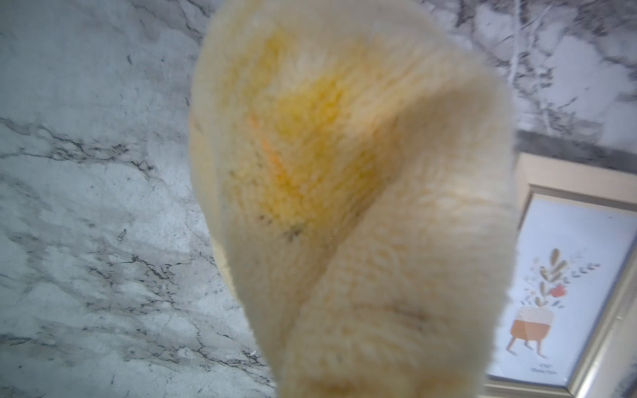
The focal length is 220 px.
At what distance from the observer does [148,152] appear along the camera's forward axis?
0.481ft

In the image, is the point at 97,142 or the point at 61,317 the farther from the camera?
the point at 61,317

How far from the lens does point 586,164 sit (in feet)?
0.513

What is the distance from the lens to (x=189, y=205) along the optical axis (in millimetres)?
155

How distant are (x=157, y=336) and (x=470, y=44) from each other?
0.300 metres

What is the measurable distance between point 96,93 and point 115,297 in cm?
13.7

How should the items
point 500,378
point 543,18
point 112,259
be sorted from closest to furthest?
point 543,18 < point 112,259 < point 500,378

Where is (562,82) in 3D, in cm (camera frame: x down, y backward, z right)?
(-7.2, -14.4, 15.5)

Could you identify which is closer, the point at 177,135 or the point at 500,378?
the point at 177,135

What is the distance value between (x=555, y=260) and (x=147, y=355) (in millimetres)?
331

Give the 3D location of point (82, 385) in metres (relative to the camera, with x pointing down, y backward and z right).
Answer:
(0.146, -0.189, -0.204)

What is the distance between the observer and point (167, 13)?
131 millimetres

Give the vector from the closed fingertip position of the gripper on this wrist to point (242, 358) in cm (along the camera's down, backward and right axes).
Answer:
(7.3, -9.2, -6.8)

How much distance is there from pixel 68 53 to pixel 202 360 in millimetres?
221

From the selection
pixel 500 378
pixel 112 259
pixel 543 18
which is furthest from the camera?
pixel 500 378

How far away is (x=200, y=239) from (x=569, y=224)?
268 mm

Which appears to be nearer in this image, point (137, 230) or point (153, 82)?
point (153, 82)

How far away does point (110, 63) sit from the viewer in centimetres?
13.5

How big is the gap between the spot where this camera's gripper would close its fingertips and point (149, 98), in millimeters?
161

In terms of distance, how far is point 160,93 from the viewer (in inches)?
5.46

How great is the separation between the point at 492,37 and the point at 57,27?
261 mm

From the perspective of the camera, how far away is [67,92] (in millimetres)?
139

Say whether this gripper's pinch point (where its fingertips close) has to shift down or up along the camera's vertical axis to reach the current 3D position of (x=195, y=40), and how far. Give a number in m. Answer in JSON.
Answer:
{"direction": "up", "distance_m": 0.141}

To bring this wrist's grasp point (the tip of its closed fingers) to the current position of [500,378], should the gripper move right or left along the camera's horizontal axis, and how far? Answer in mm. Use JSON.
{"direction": "right", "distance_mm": 151}

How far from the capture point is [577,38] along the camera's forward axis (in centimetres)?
13.8

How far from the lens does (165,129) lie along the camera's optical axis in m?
0.143

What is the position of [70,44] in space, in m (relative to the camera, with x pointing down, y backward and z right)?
(-0.088, -0.134, -0.151)
